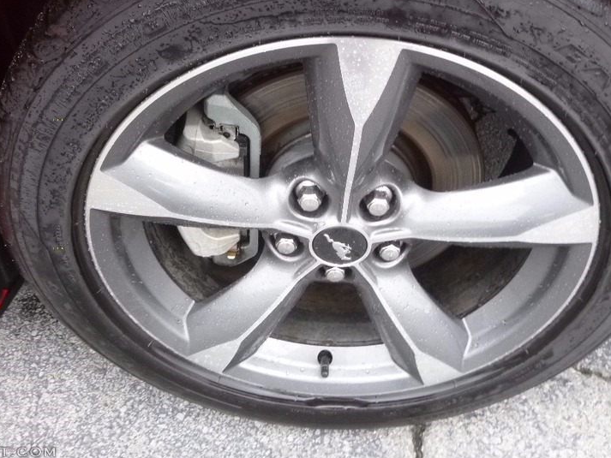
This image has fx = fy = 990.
1. how long is the thing, the silver alloy wheel at (344, 177)
(in inches)
19.8
2. Could you tell me whether the wheel rim lip at (290, 356) would fit into a gap 30 in wide? Yes or no?
Yes.
3. Which is nearest the camera out of the wheel rim lip at (290, 356) and the silver alloy wheel at (344, 177)?
silver alloy wheel
4. What's the span of the wheel center cap at (339, 246) along its longest direction? (in inches)
2.4
